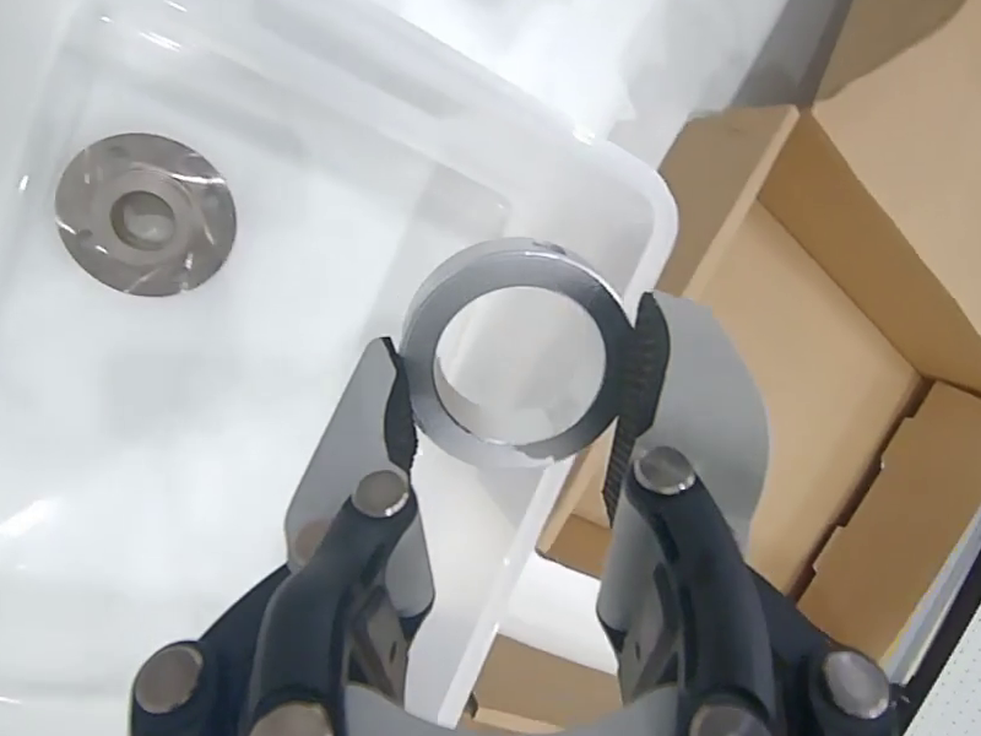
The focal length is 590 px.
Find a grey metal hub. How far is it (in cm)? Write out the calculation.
Pixel: (144, 211)
Edges: (145, 134), (145, 295)
Span in pixels = 295 − 134 = 161 px
Physical span ≈ 5.6 cm
Depth = focal length × physical span / span in pixels = 590 × 5.6 / 161 = 20.5 cm
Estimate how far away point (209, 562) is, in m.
0.248
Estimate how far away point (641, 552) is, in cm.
8.1
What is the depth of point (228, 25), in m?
0.199
